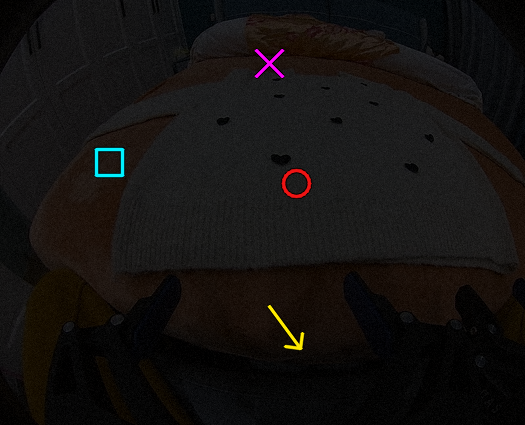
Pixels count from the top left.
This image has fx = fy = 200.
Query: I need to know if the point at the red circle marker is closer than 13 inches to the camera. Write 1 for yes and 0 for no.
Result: 1
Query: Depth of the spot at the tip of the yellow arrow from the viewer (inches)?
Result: 4.7 inches.
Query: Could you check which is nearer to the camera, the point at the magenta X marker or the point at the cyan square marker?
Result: The point at the cyan square marker.
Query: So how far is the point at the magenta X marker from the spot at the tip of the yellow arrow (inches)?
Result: 32.6 inches.
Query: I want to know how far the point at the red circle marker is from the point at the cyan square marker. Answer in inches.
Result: 11.6 inches.
